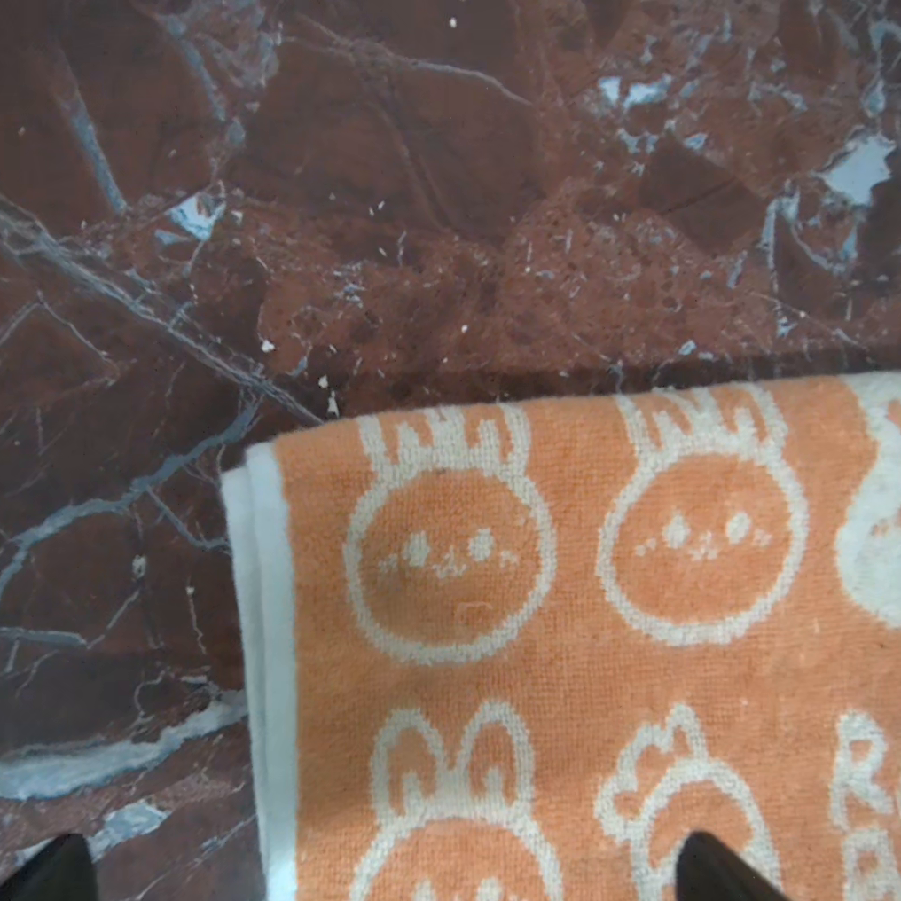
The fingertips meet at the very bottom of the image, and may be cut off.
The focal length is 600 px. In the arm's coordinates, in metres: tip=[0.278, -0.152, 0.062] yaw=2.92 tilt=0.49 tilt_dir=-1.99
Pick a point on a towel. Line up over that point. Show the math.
Towel: at (816, 618)
Where the gripper would land: (360, 769)
Error right in the picture ~ 0.114 m
Error up in the picture ~ 0.030 m
Picture right, in the arm's axes = (cos(yaw), sin(yaw)) = (cos(2.92), sin(2.92)) = (-0.976, 0.220)
Picture up, in the arm's axes = (-sin(yaw), cos(yaw)) = (-0.220, -0.976)
Move = error right * picture right + error up * picture up = 0.114 * (-0.976, 0.220) + 0.030 * (-0.220, -0.976) = (-0.118, -0.004) m
Goal = tip + move = (0.278, -0.152) + (-0.118, -0.004) = (0.160, -0.156) m
Distance to move = sqrt((-0.118)**2 + (-0.004)**2) = 0.118 m
Lined up already (within 0.02 m)? 0.118 >= 0.02, so no
